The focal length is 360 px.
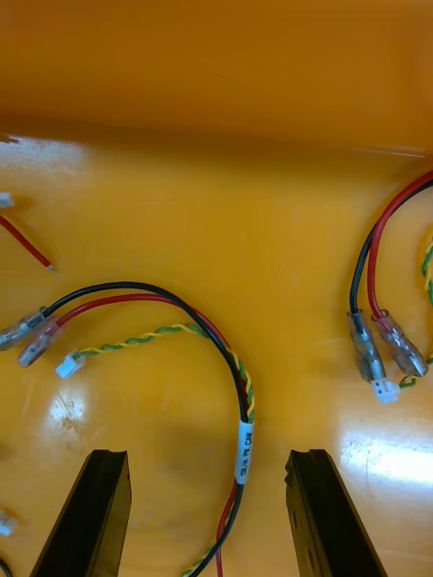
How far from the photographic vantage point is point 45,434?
125mm

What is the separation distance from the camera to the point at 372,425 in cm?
11.4

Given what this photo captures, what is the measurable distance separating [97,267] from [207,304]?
34 millimetres

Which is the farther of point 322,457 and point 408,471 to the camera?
point 408,471

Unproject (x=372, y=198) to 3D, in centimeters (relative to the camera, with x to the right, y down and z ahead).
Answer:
(4.4, -2.4, 9.5)

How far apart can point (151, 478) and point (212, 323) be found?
0.211ft

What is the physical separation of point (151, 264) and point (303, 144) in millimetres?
53

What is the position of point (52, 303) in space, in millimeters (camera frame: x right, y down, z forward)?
(-49, 5, 111)

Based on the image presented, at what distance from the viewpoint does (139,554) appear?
0.454 feet

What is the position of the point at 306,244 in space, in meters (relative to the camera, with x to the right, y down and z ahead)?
(0.027, -0.012, 0.100)

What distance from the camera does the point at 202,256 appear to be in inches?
4.06

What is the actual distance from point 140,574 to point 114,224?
0.456 ft

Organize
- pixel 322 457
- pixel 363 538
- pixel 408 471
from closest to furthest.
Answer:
pixel 363 538
pixel 322 457
pixel 408 471

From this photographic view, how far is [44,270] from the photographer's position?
0.354 feet

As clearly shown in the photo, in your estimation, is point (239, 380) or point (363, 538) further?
point (239, 380)

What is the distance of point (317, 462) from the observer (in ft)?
0.305

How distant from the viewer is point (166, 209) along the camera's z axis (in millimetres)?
100

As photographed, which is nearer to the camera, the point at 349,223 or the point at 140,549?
the point at 349,223

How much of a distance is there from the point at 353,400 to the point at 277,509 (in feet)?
0.167

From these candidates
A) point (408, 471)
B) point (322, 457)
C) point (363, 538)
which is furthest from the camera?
point (408, 471)

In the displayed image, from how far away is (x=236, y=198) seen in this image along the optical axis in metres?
0.098

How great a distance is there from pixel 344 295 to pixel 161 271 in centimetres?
5.3

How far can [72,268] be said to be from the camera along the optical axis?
0.107 meters
